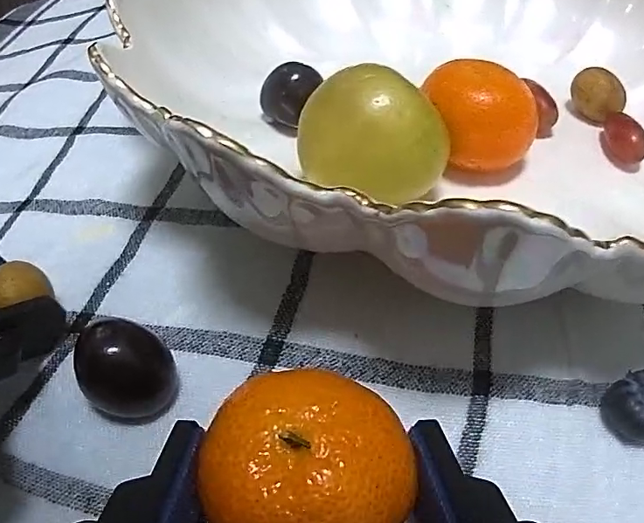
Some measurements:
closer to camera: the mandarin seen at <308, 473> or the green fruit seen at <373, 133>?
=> The mandarin
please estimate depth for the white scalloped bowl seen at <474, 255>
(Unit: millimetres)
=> 100 millimetres
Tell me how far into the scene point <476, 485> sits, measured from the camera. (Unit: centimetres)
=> 9.1 centimetres
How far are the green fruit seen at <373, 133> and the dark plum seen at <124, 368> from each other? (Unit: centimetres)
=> 9.3 centimetres
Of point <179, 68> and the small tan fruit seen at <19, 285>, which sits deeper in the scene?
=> Point <179, 68>
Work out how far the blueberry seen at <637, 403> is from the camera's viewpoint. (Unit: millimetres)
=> 122 millimetres
